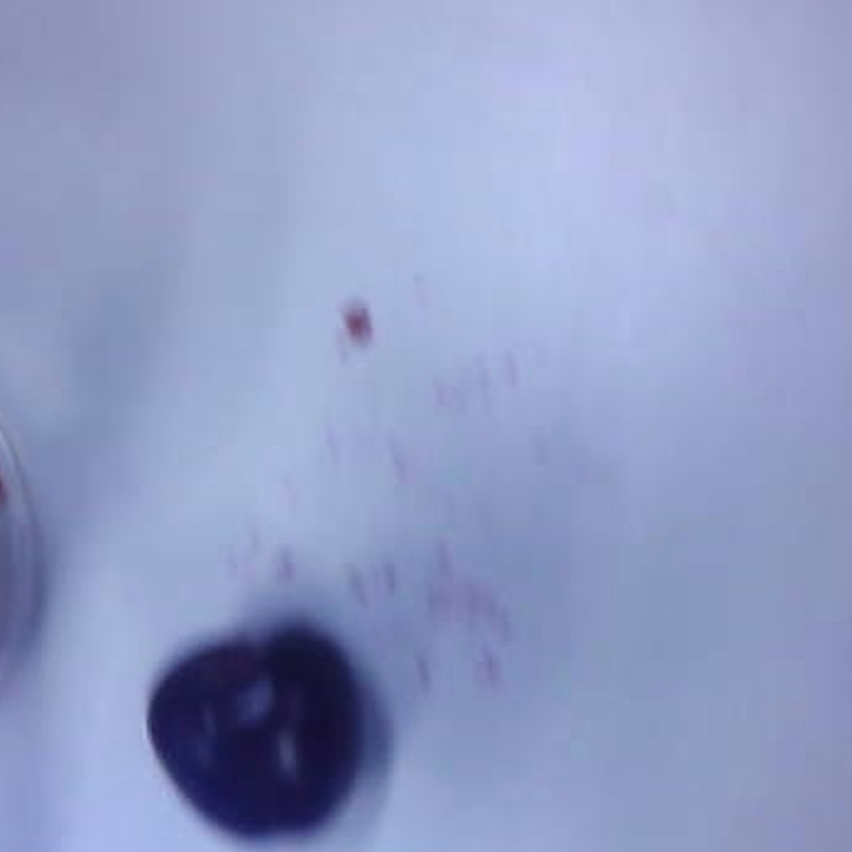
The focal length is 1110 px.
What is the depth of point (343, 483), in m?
0.166
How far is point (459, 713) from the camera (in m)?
0.158
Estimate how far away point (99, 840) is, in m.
0.175
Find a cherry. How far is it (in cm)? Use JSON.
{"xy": [263, 728], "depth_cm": 14.5}
